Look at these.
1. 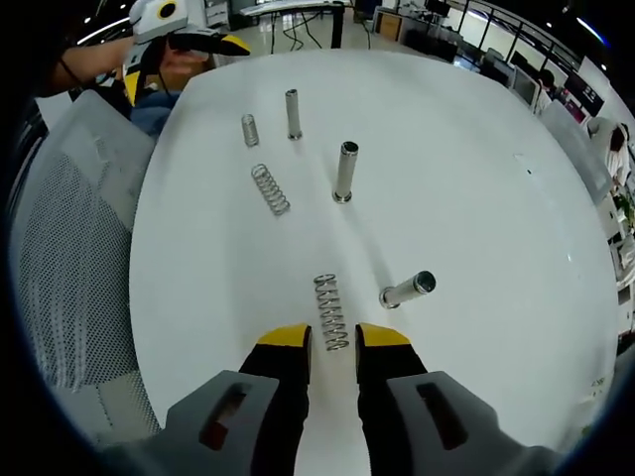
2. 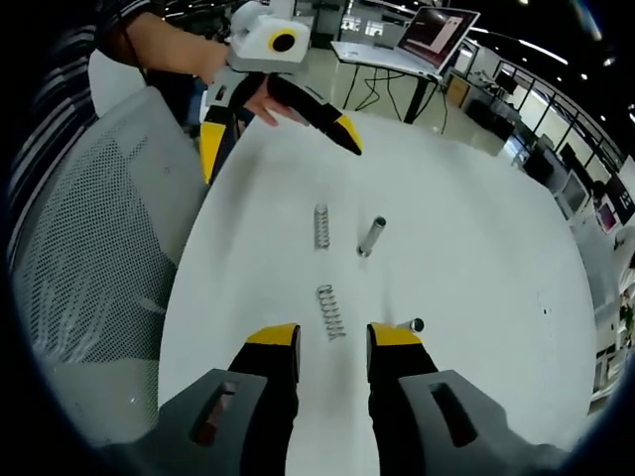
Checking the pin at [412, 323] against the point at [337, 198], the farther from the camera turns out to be the point at [337, 198].
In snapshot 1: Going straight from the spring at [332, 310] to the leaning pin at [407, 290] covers 57 millimeters.
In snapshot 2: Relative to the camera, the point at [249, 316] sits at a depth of 176 millimeters.
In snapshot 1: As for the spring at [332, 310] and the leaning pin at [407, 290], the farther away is the spring.
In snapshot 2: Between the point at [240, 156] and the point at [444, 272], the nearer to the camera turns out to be the point at [444, 272].
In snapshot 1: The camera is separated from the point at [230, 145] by 208 millimeters.
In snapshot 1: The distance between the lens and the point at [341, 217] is 170 millimeters.
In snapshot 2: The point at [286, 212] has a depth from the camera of 249 millimeters.
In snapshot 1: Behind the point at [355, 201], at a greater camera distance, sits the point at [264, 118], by 54 millimeters.
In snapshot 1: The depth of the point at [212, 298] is 137 millimeters.
